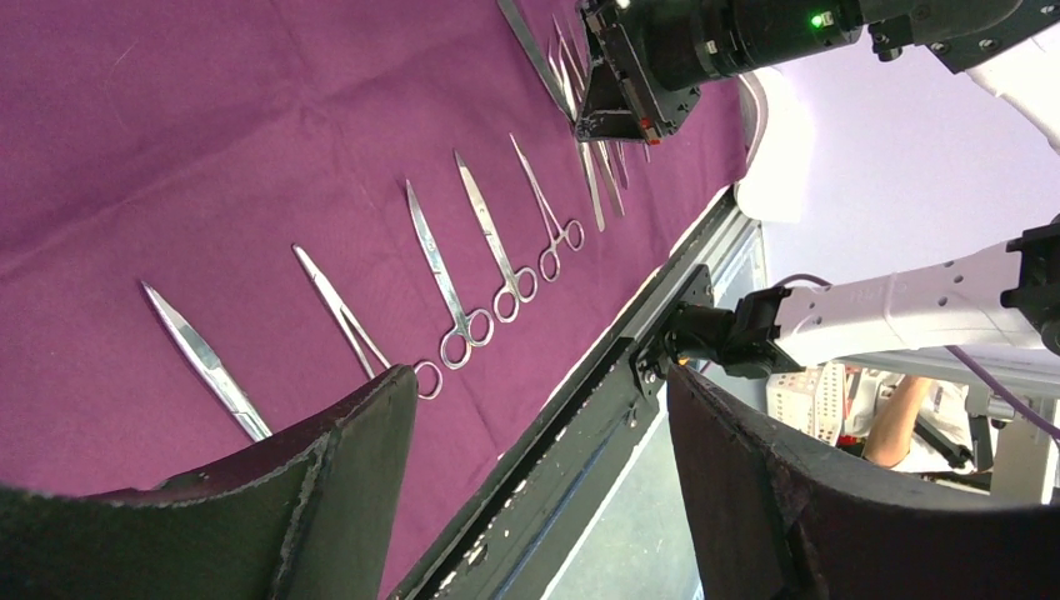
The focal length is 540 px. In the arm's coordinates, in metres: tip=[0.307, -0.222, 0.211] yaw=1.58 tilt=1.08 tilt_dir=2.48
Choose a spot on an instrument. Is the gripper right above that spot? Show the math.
Instrument: at (348, 321)
Spot straight below the gripper: (251, 312)
Error right in the image ~ 0.055 m
Error up in the image ~ -0.012 m
Image right, in the arm's axes = (cos(yaw), sin(yaw)) = (cos(1.58), sin(1.58)) = (-0.009, 1.000)
Image up, in the arm's axes = (-sin(yaw), cos(yaw)) = (-1.000, -0.009)
Move = error right * image right + error up * image up = 0.055 * (-0.009, 1.000) + (-0.012) * (-1.000, -0.009) = (0.012, 0.055) m
Target = tip + move = (0.307, -0.222) + (0.012, 0.055) = (0.319, -0.167) m
Length of the move = sqrt(0.012**2 + 0.055**2) = 0.056 m
Lined up (within 0.02 m)? 0.056 >= 0.02, so no
